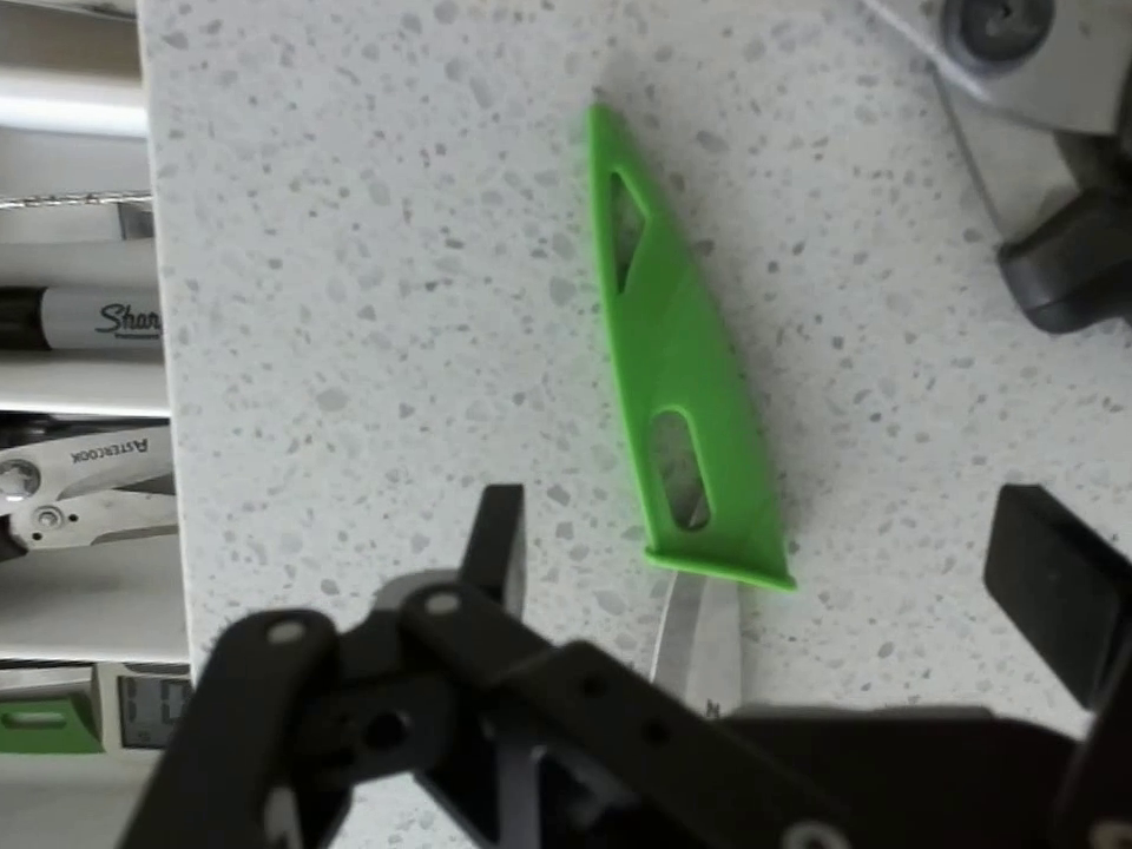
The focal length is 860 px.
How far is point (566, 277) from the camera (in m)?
0.168
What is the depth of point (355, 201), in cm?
16.1
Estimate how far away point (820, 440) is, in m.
0.182
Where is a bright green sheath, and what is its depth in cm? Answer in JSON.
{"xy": [677, 343], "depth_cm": 16.8}
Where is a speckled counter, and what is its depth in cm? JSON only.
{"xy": [362, 296], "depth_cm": 16.7}
